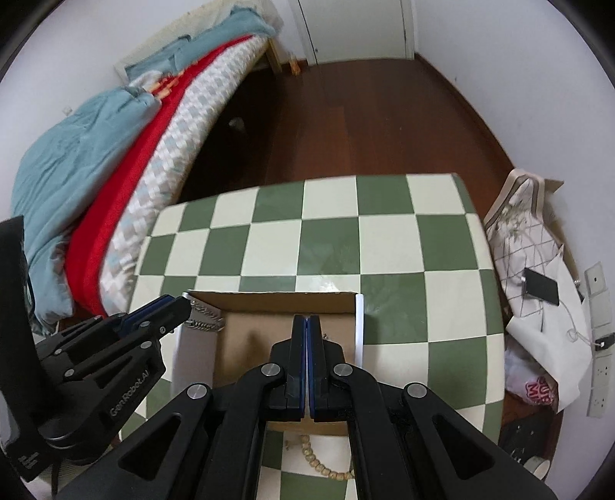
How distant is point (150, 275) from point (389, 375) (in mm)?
390

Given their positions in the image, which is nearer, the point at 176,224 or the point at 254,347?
the point at 254,347

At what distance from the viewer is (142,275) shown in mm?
350

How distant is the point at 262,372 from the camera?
0.248 ft

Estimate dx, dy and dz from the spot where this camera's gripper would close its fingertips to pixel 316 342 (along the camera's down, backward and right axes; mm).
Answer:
(-2, 33, 3)

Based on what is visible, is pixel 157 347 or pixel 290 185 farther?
pixel 290 185

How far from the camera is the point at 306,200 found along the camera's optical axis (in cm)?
32.6

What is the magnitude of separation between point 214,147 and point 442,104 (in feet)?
4.592

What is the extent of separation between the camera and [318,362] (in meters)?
0.085

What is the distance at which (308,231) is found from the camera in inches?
11.96

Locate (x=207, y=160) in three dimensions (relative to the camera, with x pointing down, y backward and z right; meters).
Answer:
(-0.571, -1.175, -0.559)

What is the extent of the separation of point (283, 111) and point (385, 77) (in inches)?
31.24

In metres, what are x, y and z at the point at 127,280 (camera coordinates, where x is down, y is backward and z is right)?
(0.038, -0.371, -0.354)

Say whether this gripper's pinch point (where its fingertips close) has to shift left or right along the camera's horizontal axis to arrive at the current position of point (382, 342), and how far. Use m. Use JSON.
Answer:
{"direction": "right", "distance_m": 0.079}

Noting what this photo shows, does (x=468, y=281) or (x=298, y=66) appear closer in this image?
(x=468, y=281)

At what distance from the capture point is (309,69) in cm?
148.2

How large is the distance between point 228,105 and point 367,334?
1879mm

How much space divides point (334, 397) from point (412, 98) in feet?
5.074

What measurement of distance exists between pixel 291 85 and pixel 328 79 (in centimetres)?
27.4

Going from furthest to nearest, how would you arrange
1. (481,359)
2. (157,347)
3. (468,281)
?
(468,281)
(481,359)
(157,347)

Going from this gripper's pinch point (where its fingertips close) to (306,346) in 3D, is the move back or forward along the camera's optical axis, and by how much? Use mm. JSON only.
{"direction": "back", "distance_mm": 31}

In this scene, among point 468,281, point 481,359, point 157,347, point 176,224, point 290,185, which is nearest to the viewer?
point 157,347

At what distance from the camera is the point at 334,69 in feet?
4.590

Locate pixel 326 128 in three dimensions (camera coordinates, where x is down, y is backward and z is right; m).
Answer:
(-0.670, -1.061, 0.101)

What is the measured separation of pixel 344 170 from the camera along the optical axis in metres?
0.914

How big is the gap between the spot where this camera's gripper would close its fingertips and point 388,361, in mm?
140

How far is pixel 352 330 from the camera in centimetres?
24.1
